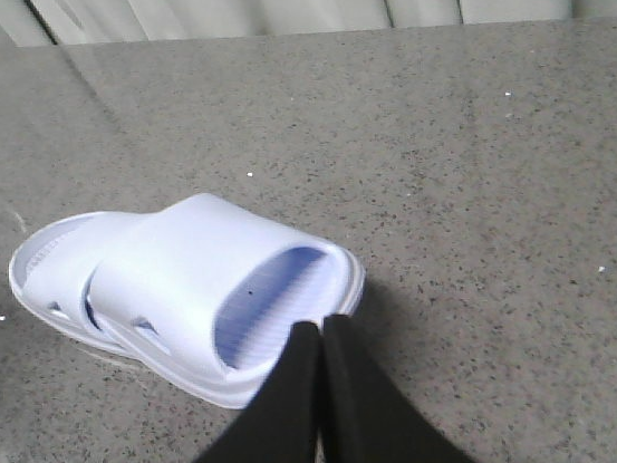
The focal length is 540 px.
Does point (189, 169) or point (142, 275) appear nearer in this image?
point (142, 275)

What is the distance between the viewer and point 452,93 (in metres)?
0.44

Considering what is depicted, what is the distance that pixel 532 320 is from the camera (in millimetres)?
279

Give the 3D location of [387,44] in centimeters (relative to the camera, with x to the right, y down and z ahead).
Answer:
(7.7, -18.3, 52.5)

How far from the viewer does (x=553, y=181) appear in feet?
1.11

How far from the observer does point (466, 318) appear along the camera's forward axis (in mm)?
292

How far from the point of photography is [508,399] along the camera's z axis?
0.839 ft

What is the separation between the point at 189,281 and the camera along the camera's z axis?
0.808 feet

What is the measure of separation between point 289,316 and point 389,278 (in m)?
0.11

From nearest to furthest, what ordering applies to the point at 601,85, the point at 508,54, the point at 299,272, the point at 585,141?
the point at 299,272
the point at 585,141
the point at 601,85
the point at 508,54

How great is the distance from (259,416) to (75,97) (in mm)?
697

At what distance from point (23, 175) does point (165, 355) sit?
1.369 feet

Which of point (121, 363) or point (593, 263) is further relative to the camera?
point (121, 363)

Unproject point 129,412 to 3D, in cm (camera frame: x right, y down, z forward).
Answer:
(-10.2, 10.4, 32.3)

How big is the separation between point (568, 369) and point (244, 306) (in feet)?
0.50

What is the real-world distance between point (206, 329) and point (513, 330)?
0.506ft

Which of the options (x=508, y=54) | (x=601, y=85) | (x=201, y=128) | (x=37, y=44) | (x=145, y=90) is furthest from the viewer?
(x=37, y=44)

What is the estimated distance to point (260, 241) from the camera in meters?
0.26

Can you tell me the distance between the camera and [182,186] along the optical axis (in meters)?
0.47

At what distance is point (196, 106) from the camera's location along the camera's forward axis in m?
0.57

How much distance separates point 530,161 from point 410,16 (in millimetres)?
245

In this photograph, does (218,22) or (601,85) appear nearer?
(601,85)

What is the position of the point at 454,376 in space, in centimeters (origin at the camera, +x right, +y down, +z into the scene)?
(7.2, 7.1, 27.2)
